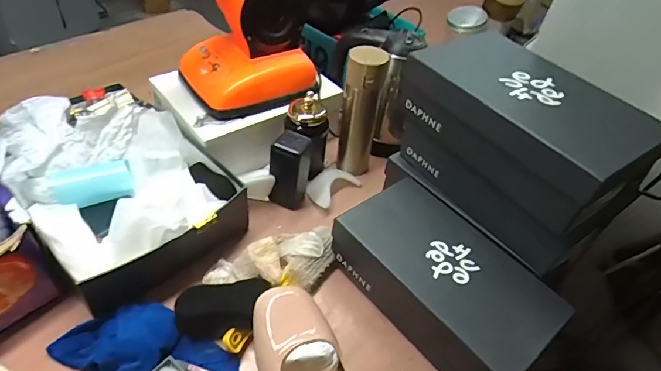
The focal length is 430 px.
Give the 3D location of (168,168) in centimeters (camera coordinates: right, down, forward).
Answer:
(-26.6, -2.8, 70.1)

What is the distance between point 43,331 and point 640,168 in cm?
85.5

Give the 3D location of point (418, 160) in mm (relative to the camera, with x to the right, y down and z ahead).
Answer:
(143, -41, 695)

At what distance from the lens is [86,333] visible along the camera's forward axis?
55.1cm

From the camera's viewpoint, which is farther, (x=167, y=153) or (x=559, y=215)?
(x=167, y=153)

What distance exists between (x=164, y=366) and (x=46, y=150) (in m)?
0.41

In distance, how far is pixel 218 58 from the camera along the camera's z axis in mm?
738

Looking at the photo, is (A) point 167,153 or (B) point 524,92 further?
(A) point 167,153

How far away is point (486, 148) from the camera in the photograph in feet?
1.73

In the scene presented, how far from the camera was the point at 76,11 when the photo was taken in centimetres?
217.2

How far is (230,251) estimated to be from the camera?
691mm

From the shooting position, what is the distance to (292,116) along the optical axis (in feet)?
2.38

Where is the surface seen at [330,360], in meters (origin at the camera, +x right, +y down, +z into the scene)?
(0.000, 0.156, 0.380)

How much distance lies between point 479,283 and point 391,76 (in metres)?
0.41

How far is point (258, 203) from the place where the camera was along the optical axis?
2.448 feet

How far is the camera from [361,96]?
703 millimetres

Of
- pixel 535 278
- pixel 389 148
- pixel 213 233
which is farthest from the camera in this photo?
pixel 389 148

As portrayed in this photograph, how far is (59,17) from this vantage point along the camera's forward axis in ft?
6.78

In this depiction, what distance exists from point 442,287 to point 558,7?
1.505 feet

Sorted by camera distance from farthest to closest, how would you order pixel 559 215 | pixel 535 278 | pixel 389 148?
pixel 389 148 > pixel 535 278 > pixel 559 215

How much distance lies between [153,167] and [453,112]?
477 millimetres

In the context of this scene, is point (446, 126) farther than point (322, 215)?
No

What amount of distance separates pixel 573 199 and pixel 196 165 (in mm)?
555
